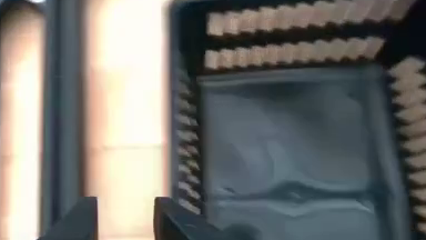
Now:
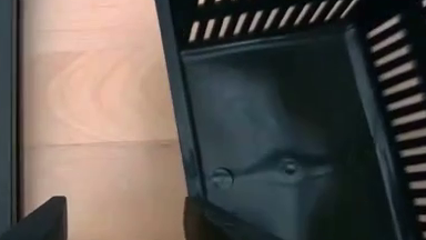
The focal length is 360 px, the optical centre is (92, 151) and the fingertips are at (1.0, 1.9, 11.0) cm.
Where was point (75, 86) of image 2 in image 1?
[132, 96]
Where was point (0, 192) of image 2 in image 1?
[65, 188]
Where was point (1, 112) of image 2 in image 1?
[68, 119]
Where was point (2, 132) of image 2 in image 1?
[68, 136]
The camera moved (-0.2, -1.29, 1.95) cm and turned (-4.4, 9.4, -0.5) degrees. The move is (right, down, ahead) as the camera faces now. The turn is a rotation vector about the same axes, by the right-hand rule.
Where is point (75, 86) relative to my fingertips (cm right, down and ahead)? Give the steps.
In image 1: (132, 96)
Lens distortion: small
Corrected for the turn = (132, 96) rotated by (4.4, -9.4, 0.5) degrees = (73, 68)
Parallax in y = 68 − 86 = -18 px
Pixels from centre = 68 − 151 = -83 px
Depth = (focal length × move down − pixels from centre × move ahead) / parallax = (360 × (-1.29) − (-83) × 1.95) / (-18) = (-464.4 − (-161.85)) / (-18) = -302.55 / (-18) = 16.8 cm
Right of the camera = (x − centre x) × depth / focal length = (75 − 92) × 16.8 / 360 = -0.8 cm
Down from the camera = (y − centre y) × depth / focal length = (86 − 151) × 16.8 / 360 = -3.0 cm
Offset = (right, down, depth) − fingertips = (-0.8, -3.0, 16.8) − (1.0, 1.9, 11.0) = (-1.8, -4.9, 5.8) cm
Would the fingertips close on that exact spot? no
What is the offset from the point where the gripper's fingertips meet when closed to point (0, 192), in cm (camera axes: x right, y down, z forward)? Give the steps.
In image 1: (65, 188)
Lens distortion: small
Corrected for the turn = (65, 188) rotated by (4.4, -9.4, 0.5) degrees = (4, 160)
Parallax in y = 160 − 192 = -32 px
Pixels from centre = 160 − 151 = 9 px
Depth = (focal length × move down − pixels from centre × move ahead) / parallax = (360 × (-1.29) − 9 × 1.95) / (-32) = (-464.4 − 17.55) / (-32) = -481.95 / (-32) = 15.1 cm
Right of the camera = (x − centre x) × depth / focal length = (0 − 92) × 15.1 / 360 = -3.9 cm
Down from the camera = (y − centre y) × depth / focal length = (192 − 151) × 15.1 / 360 = 1.7 cm
Offset = (right, down, depth) − fingertips = (-3.9, 1.7, 15.1) − (1.0, 1.9, 11.0) = (-4.9, -0.2, 4.1) cm
Would the fingertips close on that exact spot? no
